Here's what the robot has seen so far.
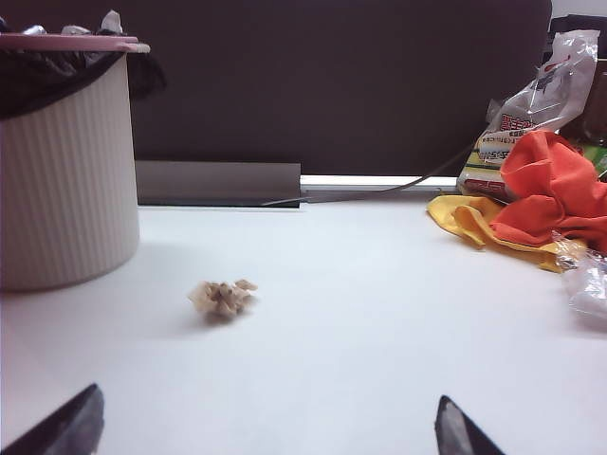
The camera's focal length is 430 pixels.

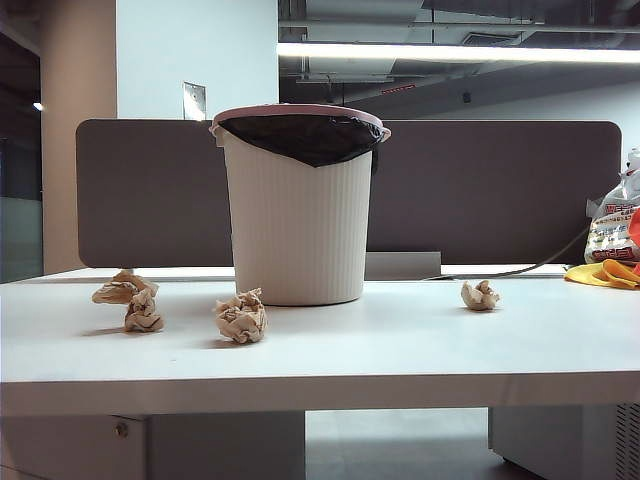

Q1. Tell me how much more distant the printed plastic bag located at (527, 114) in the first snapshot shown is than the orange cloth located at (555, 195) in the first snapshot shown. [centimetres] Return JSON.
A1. {"result_cm": 9.7}

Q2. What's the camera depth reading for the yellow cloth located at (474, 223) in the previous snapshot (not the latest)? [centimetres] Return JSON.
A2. {"result_cm": 60.4}

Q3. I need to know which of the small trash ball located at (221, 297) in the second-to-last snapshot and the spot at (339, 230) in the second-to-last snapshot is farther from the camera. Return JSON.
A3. {"result": "spot at (339, 230) in the second-to-last snapshot"}

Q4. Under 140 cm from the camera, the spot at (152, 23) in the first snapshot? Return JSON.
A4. {"result": true}

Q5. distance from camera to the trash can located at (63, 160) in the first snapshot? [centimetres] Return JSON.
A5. {"result_cm": 42.7}

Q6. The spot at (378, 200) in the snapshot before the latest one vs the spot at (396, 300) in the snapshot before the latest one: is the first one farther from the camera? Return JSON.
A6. {"result": true}

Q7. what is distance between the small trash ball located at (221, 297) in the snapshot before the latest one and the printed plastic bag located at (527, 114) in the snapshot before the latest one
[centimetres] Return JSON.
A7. {"result_cm": 55.8}

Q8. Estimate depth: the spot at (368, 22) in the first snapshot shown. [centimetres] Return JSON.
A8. {"result_cm": 72.6}

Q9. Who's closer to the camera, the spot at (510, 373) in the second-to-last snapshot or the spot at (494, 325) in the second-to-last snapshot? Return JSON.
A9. {"result": "spot at (510, 373) in the second-to-last snapshot"}

